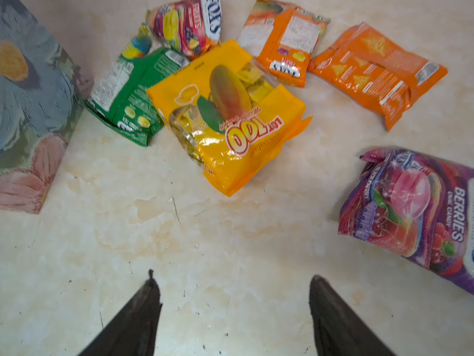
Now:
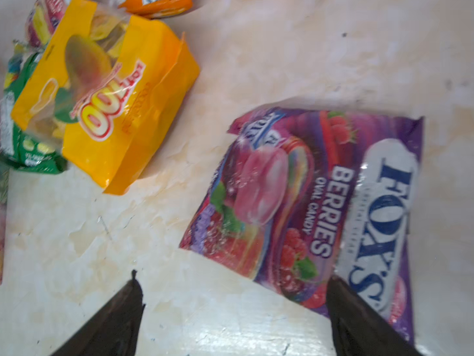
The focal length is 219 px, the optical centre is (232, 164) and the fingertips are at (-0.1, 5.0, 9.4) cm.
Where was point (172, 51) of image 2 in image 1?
[300, 122]
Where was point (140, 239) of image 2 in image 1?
[206, 231]
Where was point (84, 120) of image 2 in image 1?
[229, 136]
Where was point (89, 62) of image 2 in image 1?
[233, 93]
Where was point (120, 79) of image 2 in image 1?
[262, 121]
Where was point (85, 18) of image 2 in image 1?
[238, 60]
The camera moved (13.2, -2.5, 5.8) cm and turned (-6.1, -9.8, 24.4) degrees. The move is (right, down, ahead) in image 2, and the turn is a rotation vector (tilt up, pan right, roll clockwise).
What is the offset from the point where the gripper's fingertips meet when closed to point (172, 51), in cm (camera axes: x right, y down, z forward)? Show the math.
In image 1: (300, 122)
Lens distortion: small
Corrected for the turn = (300, 122) rotated by (6.1, 9.8, -24.4) degrees = (314, 59)
Shift in x = 314 - 172 = 142 px
Pixels from centre = 314 - 232 = 82 px
Depth = (focal length × move right - pixels from centre × move ahead) / shift = (219 × 13.2 - 82 × 5.8) / 142 = (2890.8 - 475.6) / 142 = 2415.2 / 142 = 17.0 cm
Right of the camera ≈ -4.7 cm
Down from the camera ≈ -8.2 cm
Offset = (right, down, depth) - fingertips = (-4.7, -8.2, 17.0) - (-0.1, 5.0, 9.4) = (-4.6, -13.2, 7.6) cm
Between the fingers? no
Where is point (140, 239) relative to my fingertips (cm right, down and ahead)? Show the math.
In image 1: (206, 231)
Lens distortion: small
Corrected for the turn = (206, 231) rotated by (6.1, 9.8, -24.4) degrees = (267, 204)
Shift in x = 267 - 140 = 127 px
Pixels from centre = 267 - 232 = 35 px
Depth = (focal length × move right - pixels from centre × move ahead) / shift = (219 × 13.2 - 35 × 5.8) / 127 = (2890.8 - 203) / 127 = 2687.8 / 127 = 21.2 cm
Right of the camera ≈ -9.0 cm
Down from the camera ≈ 6.9 cm
Offset = (right, down, depth) - fingertips = (-9.0, 6.9, 21.2) - (-0.1, 5.0, 9.4) = (-8.9, 1.9, 11.8) cm
Between the fingers? no
